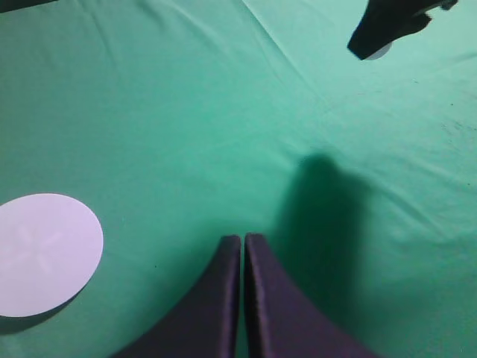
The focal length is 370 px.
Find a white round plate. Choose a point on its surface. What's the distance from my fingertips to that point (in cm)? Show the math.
Where the fingertips would meet: at (245, 263), depth ≈ 12.0 cm
White round plate: at (50, 231), depth ≈ 35.4 cm
Forward = object depth − fingertip depth = 35.4 − 12.0 = 23.4 cm
Right of the fingertips ≈ -18.2 cm
Down from the fingertips ≈ 3.0 cm
Distance = √(forward² + right² + down²) = √(23.4² + (-18.2)² + 3.0²) = 29.8 cm
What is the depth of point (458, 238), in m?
0.370
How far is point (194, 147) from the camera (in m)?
0.424
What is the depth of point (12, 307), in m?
0.312
